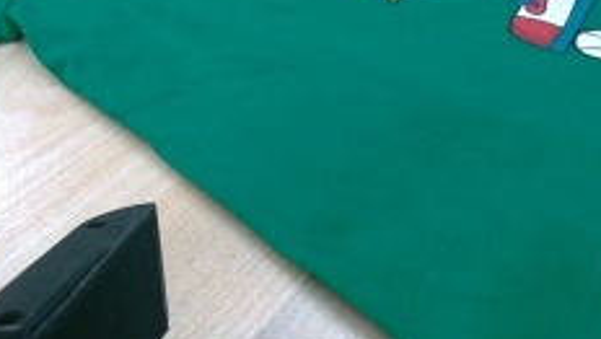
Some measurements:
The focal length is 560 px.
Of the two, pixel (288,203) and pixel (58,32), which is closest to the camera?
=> Looks like pixel (288,203).
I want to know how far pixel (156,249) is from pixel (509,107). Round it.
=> 11 cm
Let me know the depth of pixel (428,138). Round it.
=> 15 cm.
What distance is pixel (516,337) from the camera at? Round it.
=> Looks like 11 cm.
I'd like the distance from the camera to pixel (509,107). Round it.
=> 15 cm, roughly.
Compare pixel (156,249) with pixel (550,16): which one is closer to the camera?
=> Pixel (156,249), by the look of it.
